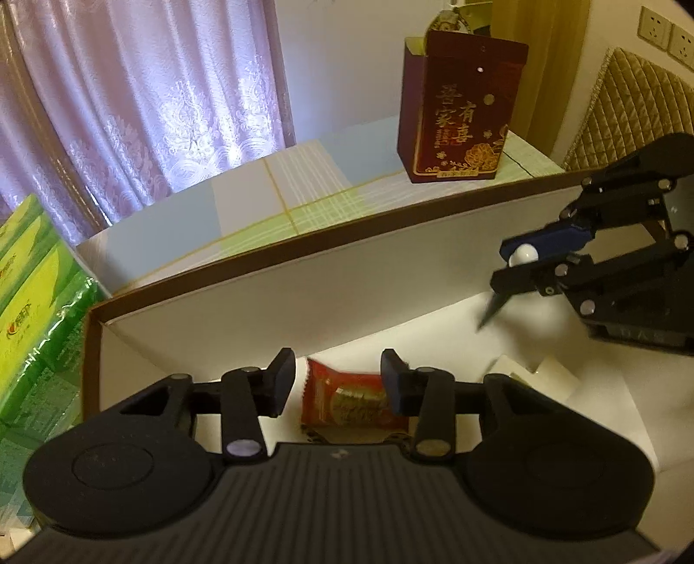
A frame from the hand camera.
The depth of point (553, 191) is 16.1 cm.
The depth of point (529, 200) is 15.9 cm.
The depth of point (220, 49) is 78.0 cm.
